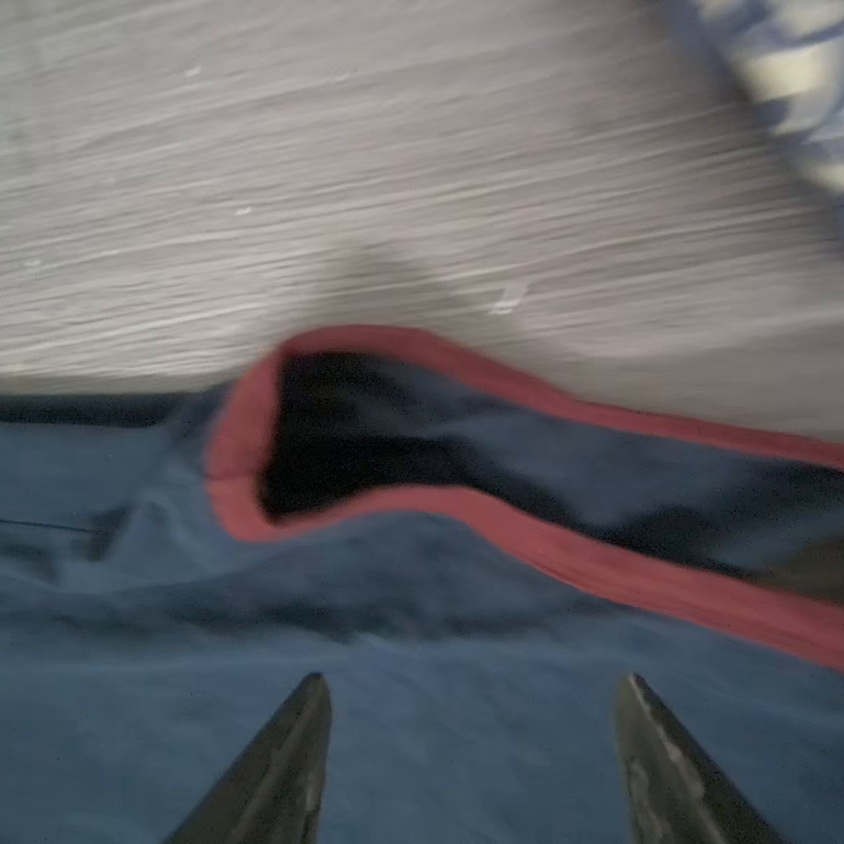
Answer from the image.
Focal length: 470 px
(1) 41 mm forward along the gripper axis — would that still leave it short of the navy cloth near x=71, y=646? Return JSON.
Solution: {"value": true}
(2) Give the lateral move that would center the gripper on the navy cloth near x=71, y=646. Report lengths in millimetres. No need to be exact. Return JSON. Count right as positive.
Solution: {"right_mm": -173}
